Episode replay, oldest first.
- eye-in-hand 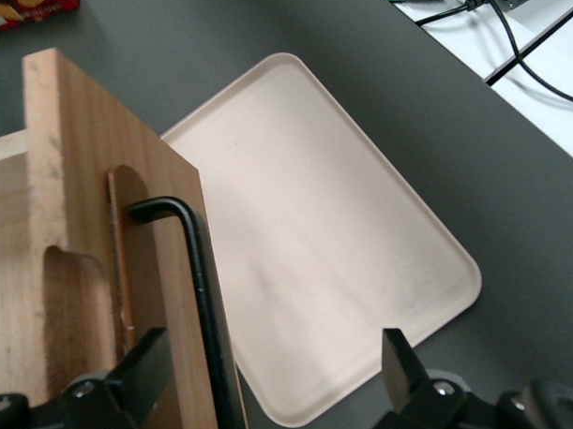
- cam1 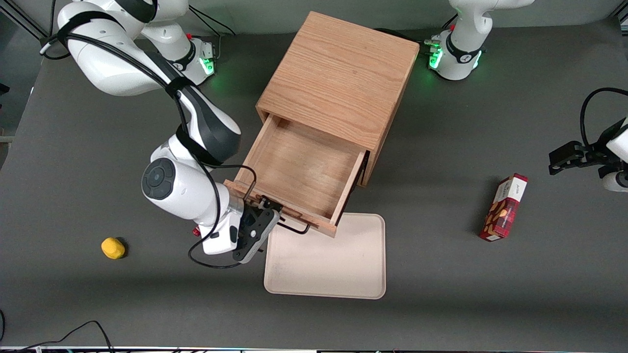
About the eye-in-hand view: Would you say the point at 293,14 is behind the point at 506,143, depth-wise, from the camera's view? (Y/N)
Y.
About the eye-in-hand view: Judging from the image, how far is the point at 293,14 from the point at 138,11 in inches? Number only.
9.6
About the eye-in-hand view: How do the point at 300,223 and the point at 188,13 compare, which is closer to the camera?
point at 300,223
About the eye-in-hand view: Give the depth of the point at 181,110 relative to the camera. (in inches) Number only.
19.4
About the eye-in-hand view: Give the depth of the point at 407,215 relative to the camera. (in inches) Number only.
16.0
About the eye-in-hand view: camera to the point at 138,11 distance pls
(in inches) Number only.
21.5
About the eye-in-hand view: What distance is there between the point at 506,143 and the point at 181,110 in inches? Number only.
16.1
